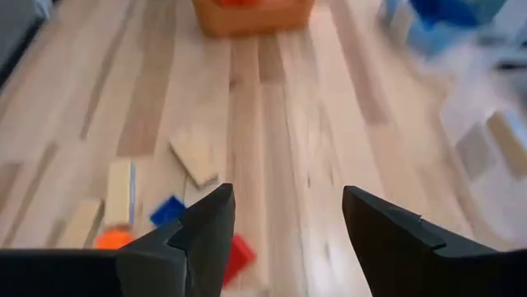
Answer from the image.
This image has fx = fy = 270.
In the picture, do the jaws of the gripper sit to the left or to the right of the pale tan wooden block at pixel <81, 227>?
Right

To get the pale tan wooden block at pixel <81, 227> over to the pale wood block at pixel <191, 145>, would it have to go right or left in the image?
Right

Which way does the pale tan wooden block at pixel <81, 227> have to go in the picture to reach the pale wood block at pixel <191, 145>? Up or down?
Up

